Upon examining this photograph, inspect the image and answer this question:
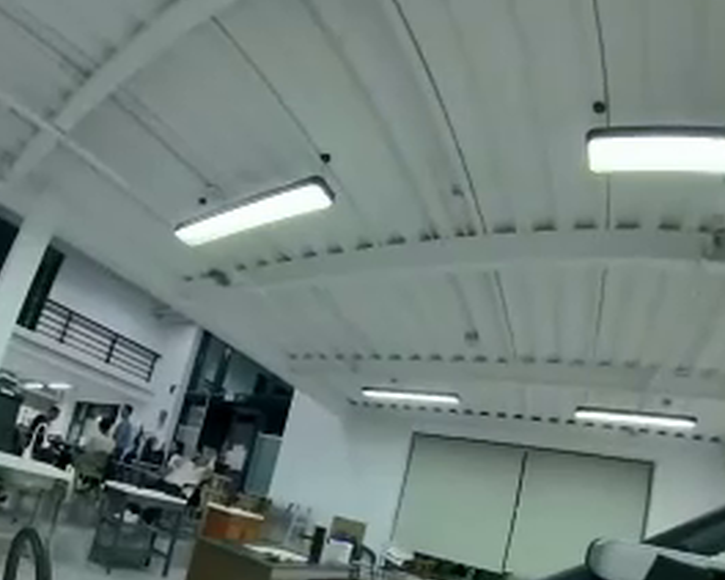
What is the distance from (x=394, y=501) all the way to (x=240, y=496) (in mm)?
2050

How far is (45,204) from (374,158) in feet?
8.535

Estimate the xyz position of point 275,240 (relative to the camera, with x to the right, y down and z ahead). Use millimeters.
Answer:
(-676, -411, 3430)

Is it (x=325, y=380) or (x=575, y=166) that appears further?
(x=325, y=380)

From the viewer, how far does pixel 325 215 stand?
308.5 centimetres

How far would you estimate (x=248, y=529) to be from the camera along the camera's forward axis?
13.207ft

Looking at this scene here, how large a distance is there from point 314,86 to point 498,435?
4654 mm

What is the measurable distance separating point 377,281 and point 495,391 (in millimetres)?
2233

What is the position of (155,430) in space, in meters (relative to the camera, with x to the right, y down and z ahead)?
(-2.952, 1.847, 5.209)

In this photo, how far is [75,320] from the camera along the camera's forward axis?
5114mm

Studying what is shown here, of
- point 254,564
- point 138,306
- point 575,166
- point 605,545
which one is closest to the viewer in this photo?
point 605,545

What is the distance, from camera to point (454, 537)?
4.670 metres

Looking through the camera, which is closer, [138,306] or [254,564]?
[254,564]

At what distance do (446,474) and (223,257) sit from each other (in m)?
3.806

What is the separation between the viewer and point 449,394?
15.722 ft

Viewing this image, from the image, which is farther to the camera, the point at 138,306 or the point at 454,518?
the point at 138,306

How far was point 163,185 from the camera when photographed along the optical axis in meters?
3.014

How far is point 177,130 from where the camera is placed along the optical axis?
2541mm

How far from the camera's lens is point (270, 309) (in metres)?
4.481

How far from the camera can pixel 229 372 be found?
5.678m

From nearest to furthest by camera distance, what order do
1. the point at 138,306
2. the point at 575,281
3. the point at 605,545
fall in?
the point at 605,545, the point at 575,281, the point at 138,306

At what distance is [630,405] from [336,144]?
170.21 inches

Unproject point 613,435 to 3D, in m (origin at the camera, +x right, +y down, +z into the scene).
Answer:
(3.335, 1.627, 4.954)
